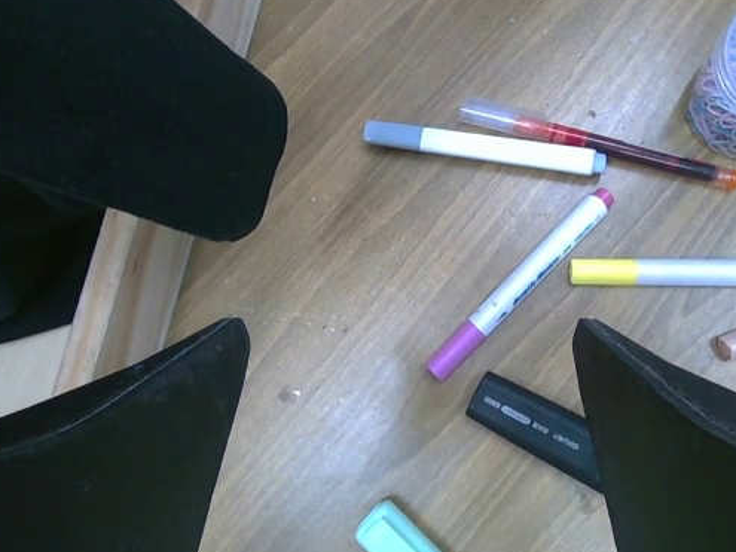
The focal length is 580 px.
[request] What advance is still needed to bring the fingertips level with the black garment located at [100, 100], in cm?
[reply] 3.8
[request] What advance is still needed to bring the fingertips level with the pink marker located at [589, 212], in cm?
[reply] 11.7
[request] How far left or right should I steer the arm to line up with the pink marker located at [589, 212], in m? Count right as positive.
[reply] 0.082
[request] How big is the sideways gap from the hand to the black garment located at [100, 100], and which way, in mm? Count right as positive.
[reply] -74
